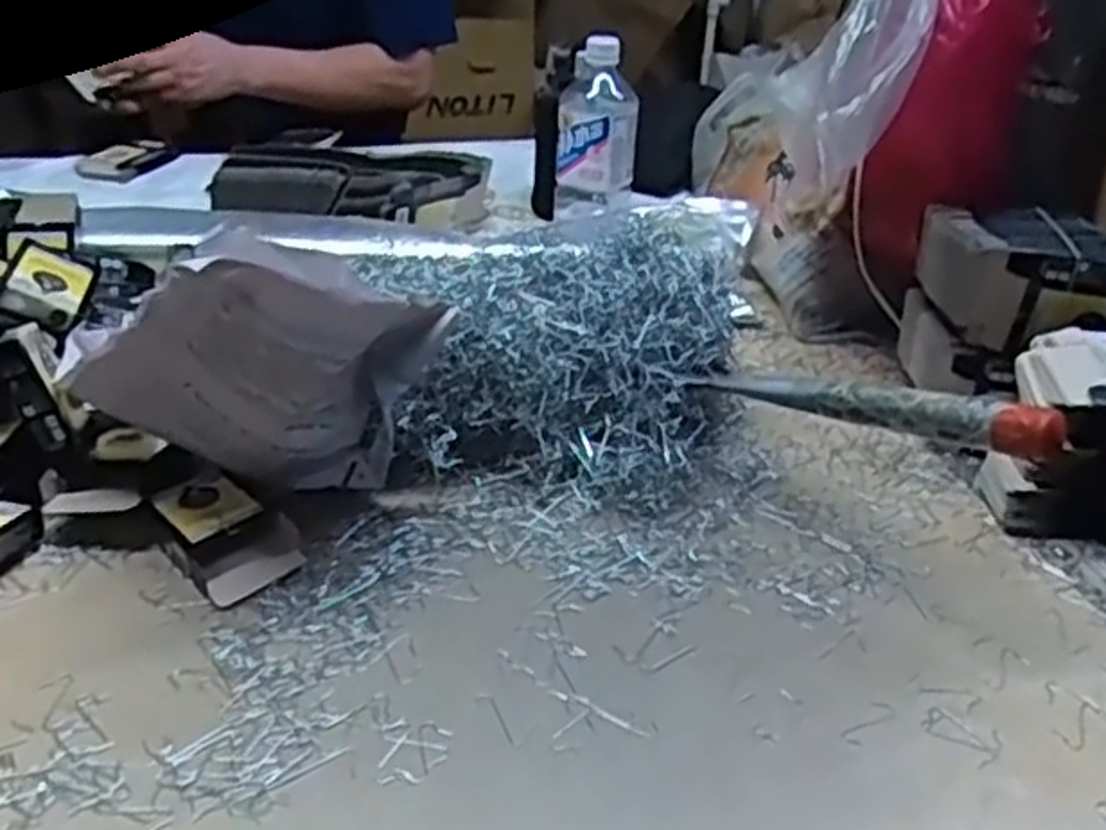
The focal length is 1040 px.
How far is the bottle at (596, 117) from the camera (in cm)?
98.8
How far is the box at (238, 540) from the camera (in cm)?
59.4
